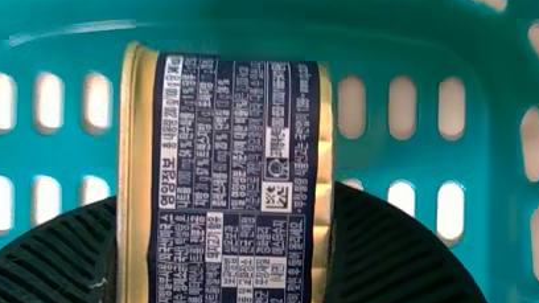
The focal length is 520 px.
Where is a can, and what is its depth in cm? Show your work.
Pixel: (226, 181)
Opposite edges: (118, 235), (328, 240)
Apparent span = sqrt((328 - 118)^2 + (240 - 235)^2) = 210 px
Actual span: about 4.7 cm
Depth = focal length * actual span / apparent span = 520 * 4.7 / 210 = 11.6 cm
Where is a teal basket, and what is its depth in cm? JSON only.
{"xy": [481, 24], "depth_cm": 17.1}
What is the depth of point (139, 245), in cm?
11.3
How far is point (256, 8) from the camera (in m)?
0.176
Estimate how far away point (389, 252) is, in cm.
10.8
